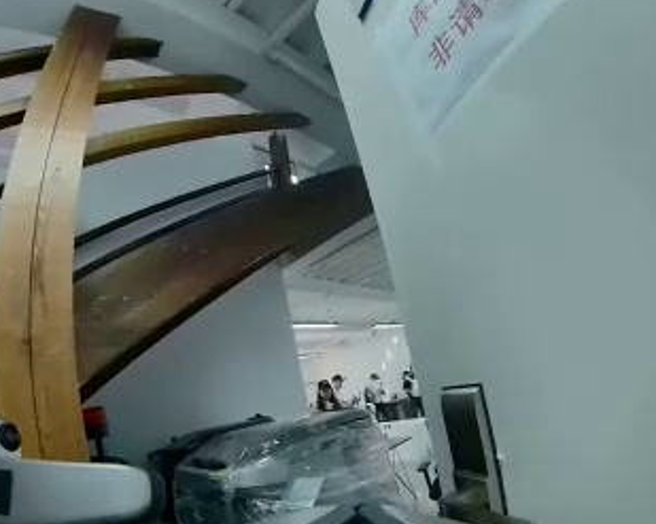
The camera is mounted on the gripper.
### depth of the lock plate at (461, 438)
12 in

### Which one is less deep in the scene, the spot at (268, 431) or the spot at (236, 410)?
the spot at (268, 431)

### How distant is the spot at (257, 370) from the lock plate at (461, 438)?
86 in

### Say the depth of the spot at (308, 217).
52 in

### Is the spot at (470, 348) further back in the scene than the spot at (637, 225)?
yes

